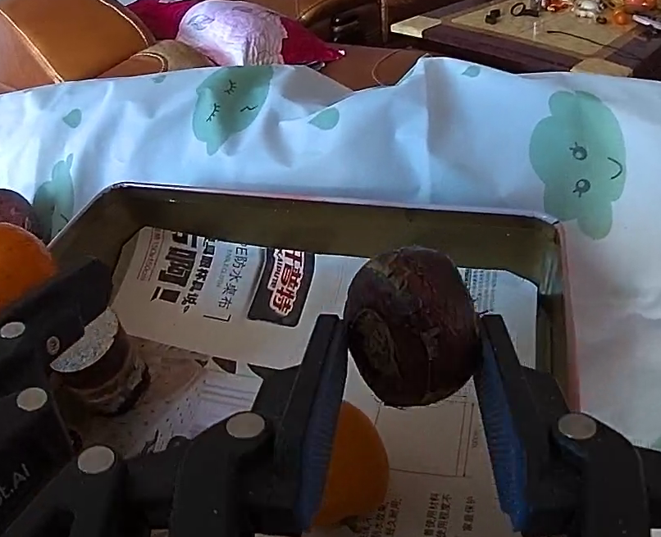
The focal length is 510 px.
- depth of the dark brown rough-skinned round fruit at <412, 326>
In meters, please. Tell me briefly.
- The dark brown rough-skinned round fruit at <412, 326> appears at a camera distance of 0.106 m.
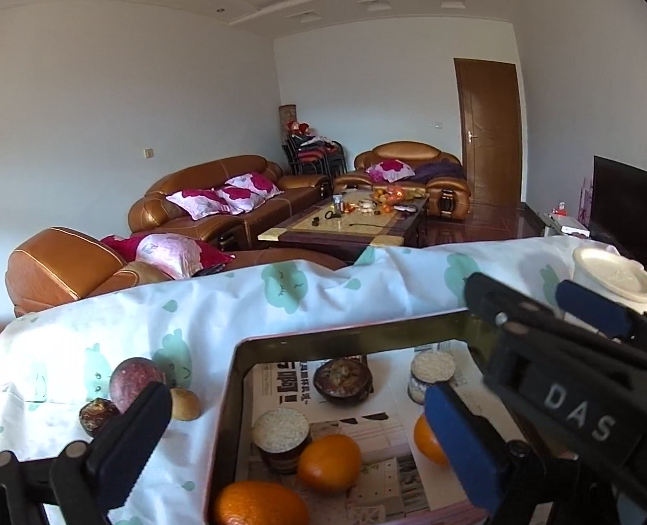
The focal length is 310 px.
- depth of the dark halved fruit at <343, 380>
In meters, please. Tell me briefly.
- The dark halved fruit at <343, 380> appears at a camera distance of 0.201 m.
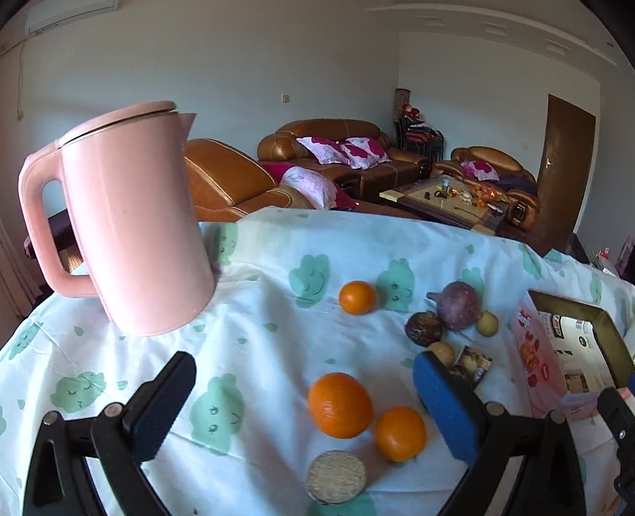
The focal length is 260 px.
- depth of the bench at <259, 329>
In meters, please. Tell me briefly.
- The bench at <259, 329> appears at a camera distance of 0.227 m.
